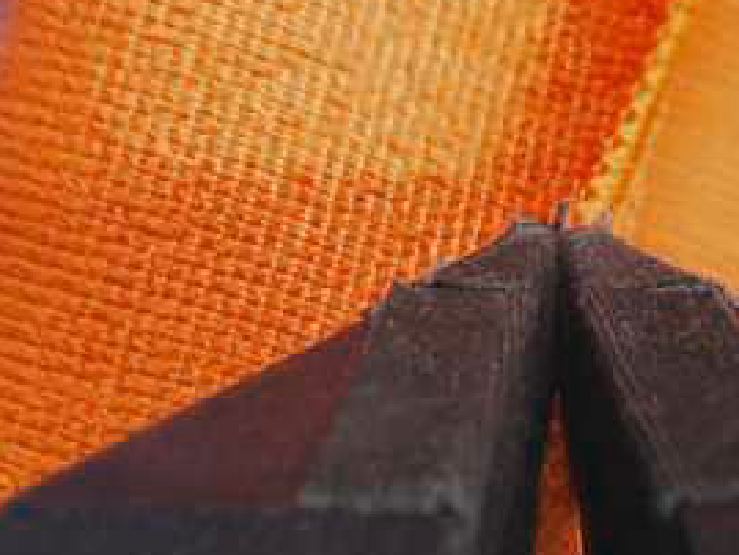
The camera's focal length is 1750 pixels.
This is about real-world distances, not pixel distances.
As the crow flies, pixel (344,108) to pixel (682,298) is 0.073 m.
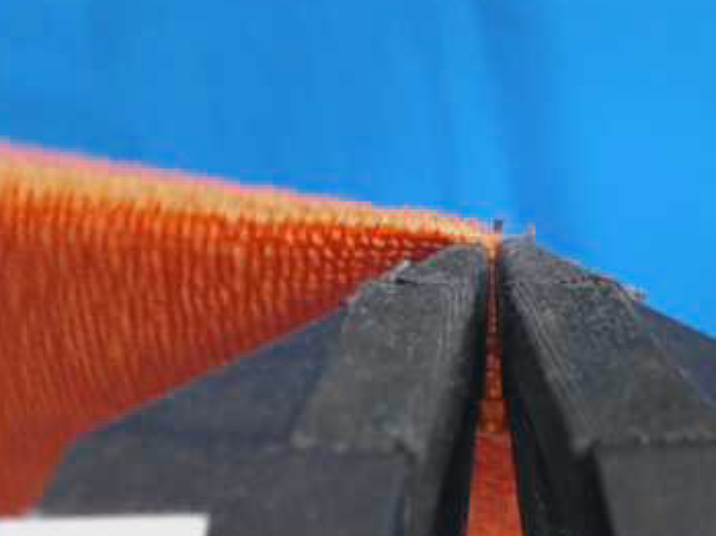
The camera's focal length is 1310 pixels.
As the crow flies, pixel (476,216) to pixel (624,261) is 0.041 m.
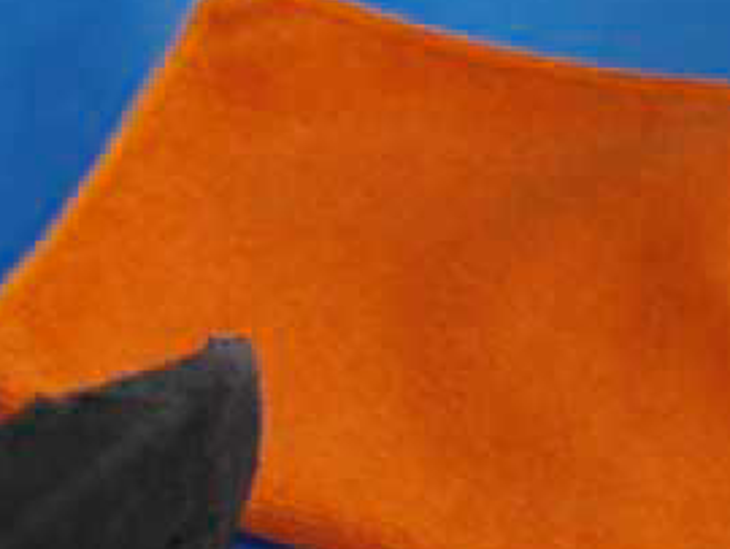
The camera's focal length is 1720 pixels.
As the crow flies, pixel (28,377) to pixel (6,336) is 0.012 m.
